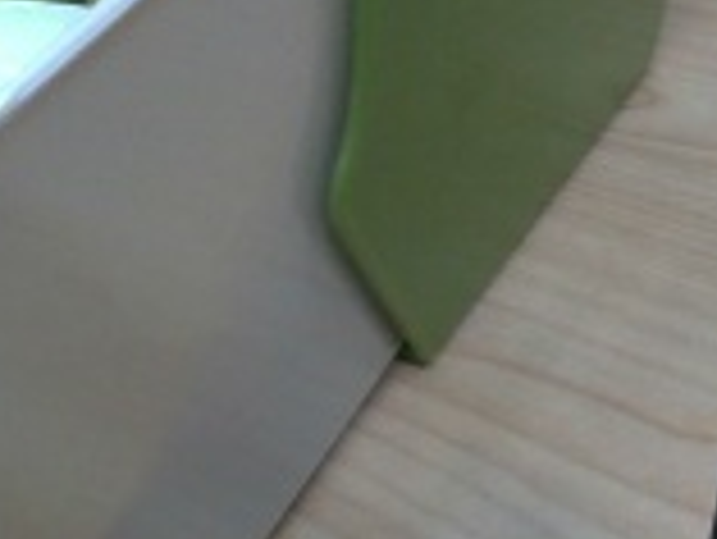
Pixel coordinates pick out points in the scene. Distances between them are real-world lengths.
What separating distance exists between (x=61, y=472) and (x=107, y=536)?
0.075 ft

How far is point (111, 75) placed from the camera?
0.087 metres

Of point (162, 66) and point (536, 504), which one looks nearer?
point (162, 66)

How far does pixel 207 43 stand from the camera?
0.363ft

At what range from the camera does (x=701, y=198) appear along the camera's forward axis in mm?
240

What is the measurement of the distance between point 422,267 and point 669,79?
0.404ft

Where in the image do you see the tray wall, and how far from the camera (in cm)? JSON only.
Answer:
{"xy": [139, 312], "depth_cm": 10.2}

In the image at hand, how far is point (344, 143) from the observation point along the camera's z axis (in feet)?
0.463

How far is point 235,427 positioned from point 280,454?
20mm

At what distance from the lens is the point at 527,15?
18.2 centimetres

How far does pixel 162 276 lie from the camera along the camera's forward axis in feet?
0.338

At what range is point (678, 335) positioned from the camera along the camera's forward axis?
0.693 feet

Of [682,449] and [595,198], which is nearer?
[682,449]

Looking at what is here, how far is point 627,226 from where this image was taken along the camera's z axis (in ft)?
0.771

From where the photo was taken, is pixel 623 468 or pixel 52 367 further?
pixel 623 468

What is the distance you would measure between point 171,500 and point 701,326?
0.122m

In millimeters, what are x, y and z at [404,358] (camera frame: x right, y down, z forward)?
(9, 19, 208)

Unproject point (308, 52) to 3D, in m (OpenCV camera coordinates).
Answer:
(-0.007, -0.027, 0.129)
